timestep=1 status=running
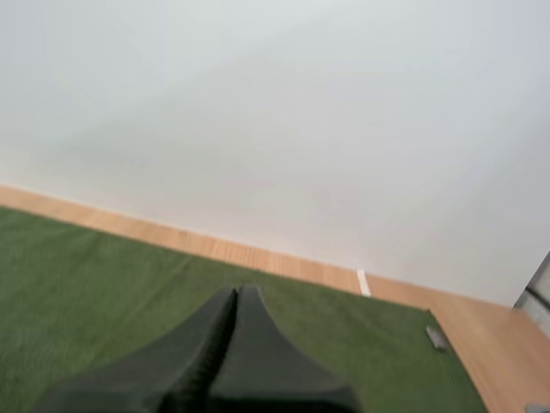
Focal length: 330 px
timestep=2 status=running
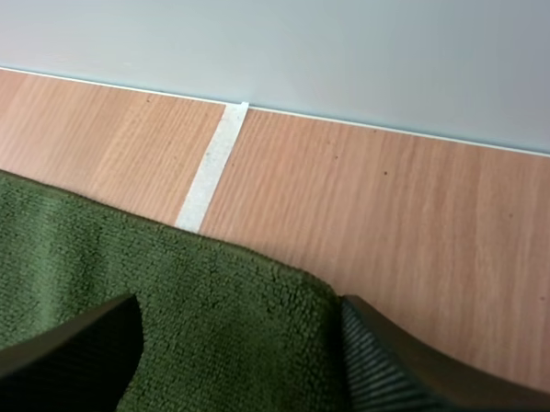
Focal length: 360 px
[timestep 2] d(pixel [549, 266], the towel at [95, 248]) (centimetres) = 18
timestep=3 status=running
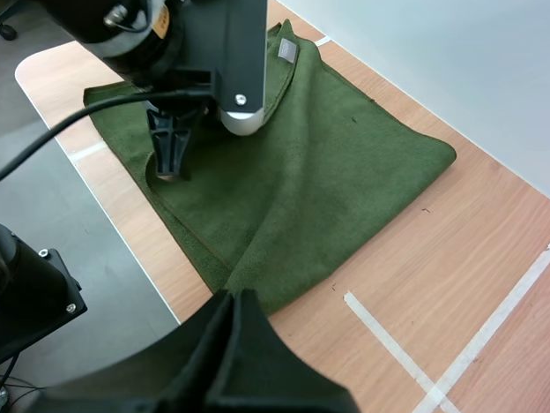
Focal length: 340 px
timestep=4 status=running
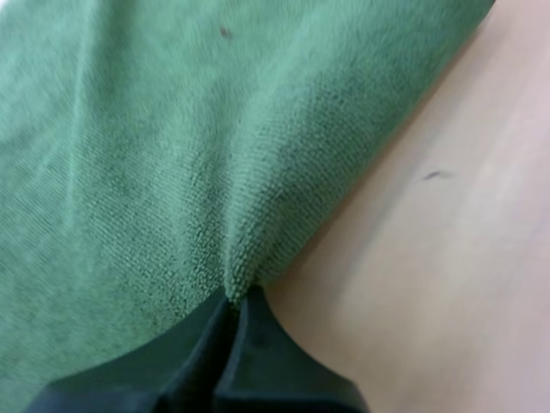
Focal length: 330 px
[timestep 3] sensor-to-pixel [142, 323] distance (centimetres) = 103
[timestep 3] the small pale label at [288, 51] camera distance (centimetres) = 52
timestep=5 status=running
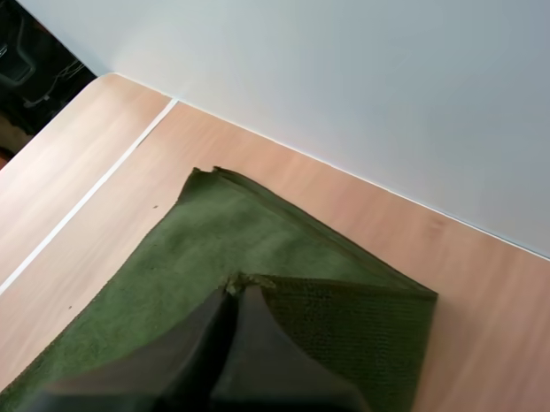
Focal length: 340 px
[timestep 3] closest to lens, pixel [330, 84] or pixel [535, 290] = pixel [535, 290]
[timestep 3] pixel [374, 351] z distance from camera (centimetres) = 32
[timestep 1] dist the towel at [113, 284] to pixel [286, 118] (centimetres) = 28
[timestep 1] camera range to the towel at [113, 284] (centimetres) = 36
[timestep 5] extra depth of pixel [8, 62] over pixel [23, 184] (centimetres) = 104
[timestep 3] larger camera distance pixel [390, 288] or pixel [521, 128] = pixel [521, 128]
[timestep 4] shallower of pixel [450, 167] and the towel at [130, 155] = pixel [450, 167]
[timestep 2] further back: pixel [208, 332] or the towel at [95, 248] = towel at [95, 248]
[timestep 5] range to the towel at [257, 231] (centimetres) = 27
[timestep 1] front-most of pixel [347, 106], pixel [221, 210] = pixel [347, 106]
